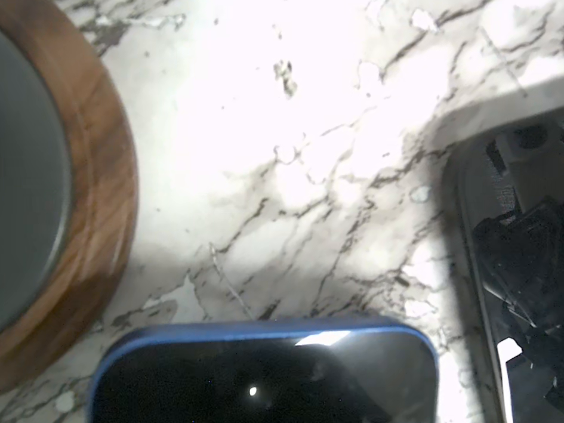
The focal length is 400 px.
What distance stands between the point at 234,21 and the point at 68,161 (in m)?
0.042

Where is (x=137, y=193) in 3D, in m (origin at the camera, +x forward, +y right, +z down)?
(0.080, -0.029, -0.003)

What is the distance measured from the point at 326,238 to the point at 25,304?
61mm

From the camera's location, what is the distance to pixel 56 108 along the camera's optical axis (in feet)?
0.246

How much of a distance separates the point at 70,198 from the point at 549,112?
0.101 m

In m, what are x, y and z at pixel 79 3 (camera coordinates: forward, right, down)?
(0.081, -0.040, -0.038)

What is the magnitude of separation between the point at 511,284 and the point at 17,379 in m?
0.105

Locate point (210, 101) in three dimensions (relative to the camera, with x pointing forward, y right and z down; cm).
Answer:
(8.5, -1.5, -2.1)

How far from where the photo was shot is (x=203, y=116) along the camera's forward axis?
0.084m

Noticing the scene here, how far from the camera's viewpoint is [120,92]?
82 mm

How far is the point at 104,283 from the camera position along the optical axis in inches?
3.05

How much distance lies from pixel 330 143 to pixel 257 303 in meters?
0.036

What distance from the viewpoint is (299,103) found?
0.087m

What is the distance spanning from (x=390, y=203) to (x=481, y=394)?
47 mm

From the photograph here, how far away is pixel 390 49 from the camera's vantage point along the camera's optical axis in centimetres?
9.1

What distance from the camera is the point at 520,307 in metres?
0.091

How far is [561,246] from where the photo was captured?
9.1 centimetres

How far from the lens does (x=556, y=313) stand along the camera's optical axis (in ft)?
0.298
